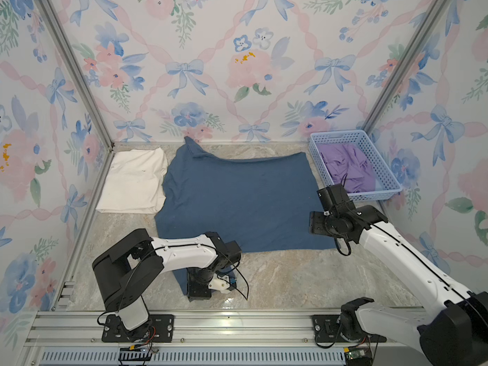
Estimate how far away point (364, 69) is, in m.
0.977
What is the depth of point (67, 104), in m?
0.932
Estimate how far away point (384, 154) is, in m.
1.079
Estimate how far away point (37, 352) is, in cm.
72.3
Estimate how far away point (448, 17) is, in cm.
78.7
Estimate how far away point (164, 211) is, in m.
0.996
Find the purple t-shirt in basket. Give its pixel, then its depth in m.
(344, 162), 1.131 m
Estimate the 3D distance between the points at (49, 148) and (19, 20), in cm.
36.5
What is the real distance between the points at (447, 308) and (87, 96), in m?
1.193
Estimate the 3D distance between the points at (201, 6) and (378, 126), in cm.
87.3
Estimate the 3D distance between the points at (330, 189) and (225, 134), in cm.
66.6
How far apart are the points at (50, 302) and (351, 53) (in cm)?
133.3
